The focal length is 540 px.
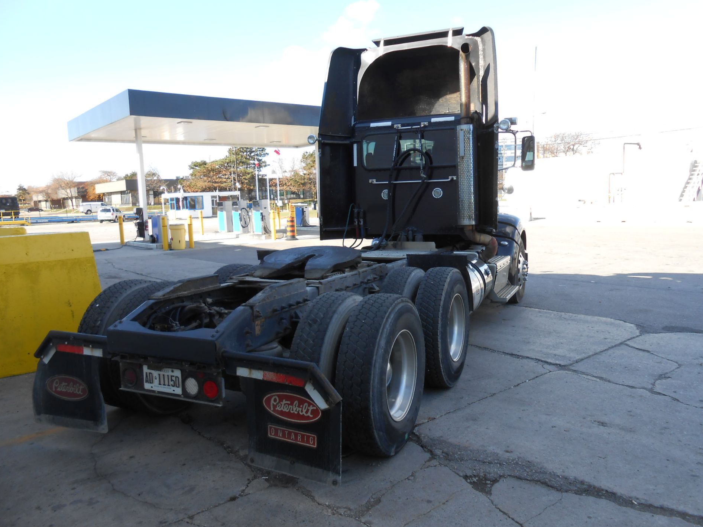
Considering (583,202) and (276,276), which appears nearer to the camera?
(276,276)

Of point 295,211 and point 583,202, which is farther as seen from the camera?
point 583,202

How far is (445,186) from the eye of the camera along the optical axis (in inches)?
253

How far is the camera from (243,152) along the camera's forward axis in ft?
225

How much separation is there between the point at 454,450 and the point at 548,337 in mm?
3226

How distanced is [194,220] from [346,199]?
35017mm

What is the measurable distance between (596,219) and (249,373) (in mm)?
26013

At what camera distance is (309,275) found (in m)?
4.31

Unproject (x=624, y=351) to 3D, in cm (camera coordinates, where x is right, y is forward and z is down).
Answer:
(290, 566, 93)

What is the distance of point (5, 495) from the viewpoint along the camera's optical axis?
3.10 meters

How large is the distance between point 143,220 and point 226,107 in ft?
18.0

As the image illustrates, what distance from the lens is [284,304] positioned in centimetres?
366

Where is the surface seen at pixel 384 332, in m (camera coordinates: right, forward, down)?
(0.20, 3.31, 0.43)

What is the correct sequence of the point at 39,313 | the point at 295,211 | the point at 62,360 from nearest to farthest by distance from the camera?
the point at 62,360, the point at 39,313, the point at 295,211

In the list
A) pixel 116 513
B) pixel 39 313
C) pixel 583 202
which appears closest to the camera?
pixel 116 513

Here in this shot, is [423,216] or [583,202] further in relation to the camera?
[583,202]

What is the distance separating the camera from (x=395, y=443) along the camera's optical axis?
338cm

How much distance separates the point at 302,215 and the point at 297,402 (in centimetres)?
2395

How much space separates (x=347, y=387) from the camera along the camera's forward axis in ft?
10.3

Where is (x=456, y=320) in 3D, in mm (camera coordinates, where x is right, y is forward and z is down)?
(1000, 5073, 543)

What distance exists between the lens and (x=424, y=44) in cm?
641

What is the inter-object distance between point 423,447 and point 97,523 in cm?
197

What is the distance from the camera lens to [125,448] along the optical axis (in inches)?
144
